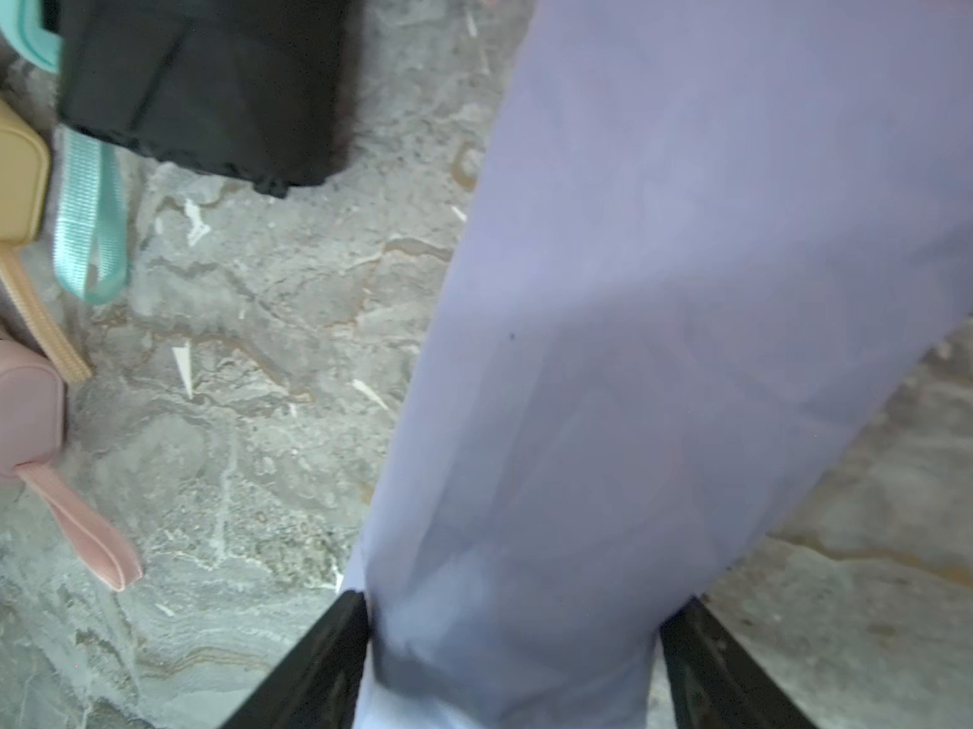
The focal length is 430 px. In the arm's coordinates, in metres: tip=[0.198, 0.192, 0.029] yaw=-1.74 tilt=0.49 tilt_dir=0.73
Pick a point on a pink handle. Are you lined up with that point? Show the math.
Pink handle: pixel (104, 547)
Going straight down, the gripper lands at: (552, 561)
Gap right in the picture ≈ -0.196 m
Gap up in the picture ≈ -0.035 m (as if seen from straight overhead; perspective puts the point's pixel above the landing spot)
Picture right, in the arm's axes = (cos(yaw), sin(yaw)) = (cos(-1.74), sin(-1.74)) = (-0.168, -0.986)
Picture up, in the arm's axes = (-sin(yaw), cos(yaw)) = (0.986, -0.168)
Move = gap right × picture right + gap up × picture up = -0.196 × (-0.168, -0.986) + (-0.035) × (0.986, -0.168) = (-0.002, 0.199) m
Goal = tip + move = (0.198, 0.192) + (-0.002, 0.199) = (0.196, 0.391) m
Length of the move = √((-0.002)² + 0.199²) = 0.199 m
Lined up (within 0.02 m)? 0.199 ≥ 0.02, so no
